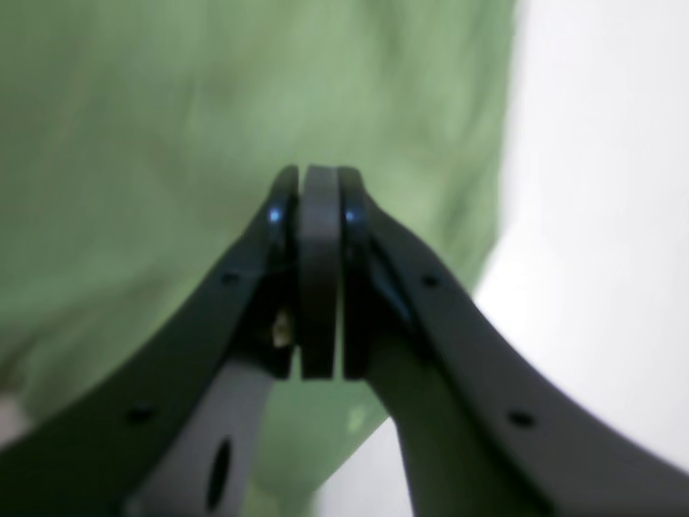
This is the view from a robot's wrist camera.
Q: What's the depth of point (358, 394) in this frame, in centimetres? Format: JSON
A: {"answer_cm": 20.0}
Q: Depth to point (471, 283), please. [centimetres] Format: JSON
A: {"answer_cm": 19.7}
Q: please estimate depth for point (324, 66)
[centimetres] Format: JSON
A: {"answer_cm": 17.5}
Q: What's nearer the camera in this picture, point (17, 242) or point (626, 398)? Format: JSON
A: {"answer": "point (17, 242)"}
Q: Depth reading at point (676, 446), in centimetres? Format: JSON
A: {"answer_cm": 21.7}
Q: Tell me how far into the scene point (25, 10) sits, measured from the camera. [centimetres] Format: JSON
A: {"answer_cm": 16.6}
